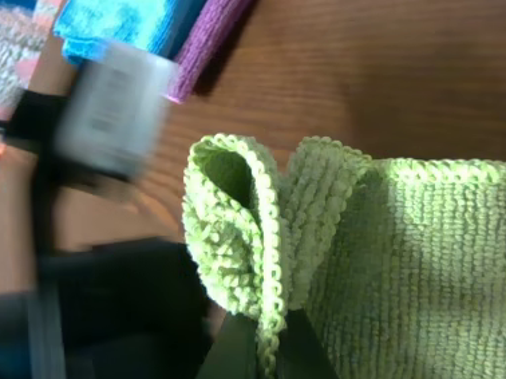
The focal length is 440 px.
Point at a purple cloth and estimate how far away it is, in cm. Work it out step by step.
Pixel: (217, 20)
Edges: (203, 5), (234, 22)
Size in pixels = √((234 − 203)² + (22 − 5)²) = 35 px
True size ≈ 2.5 cm
Distance = focal length × true size ÷ size in pixels = 440 × 2.5 ÷ 35 = 31.4 cm
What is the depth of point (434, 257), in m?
0.120
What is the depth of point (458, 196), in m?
0.123
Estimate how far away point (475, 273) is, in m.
0.119
